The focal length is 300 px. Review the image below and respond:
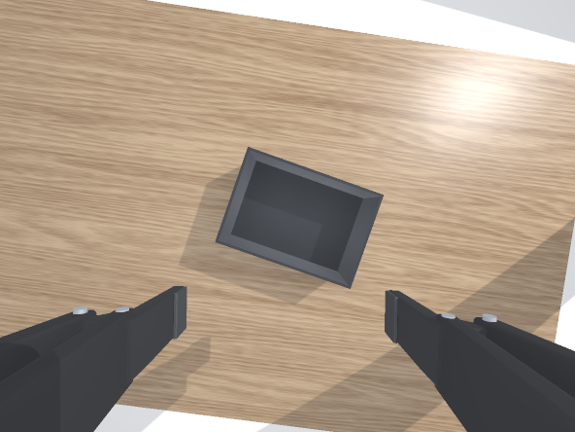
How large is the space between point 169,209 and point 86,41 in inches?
7.75

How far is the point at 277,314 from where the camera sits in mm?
330

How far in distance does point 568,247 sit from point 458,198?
134mm

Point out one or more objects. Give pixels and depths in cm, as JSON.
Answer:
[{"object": "bin", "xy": [299, 218], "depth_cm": 32.4}]

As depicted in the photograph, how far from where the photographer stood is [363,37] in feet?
1.055

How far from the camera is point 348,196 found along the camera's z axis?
1.062 ft

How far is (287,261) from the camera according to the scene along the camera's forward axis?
0.283 metres

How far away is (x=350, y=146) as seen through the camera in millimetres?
325

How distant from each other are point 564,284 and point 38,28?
63.1 centimetres

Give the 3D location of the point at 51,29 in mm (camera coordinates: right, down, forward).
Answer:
(-248, -196, 320)

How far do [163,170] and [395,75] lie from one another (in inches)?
10.60

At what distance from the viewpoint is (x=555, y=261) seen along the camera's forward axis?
330 mm

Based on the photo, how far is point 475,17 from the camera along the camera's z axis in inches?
12.67

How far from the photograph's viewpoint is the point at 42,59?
1.053ft

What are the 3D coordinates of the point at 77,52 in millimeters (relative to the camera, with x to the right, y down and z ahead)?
(-222, -173, 321)
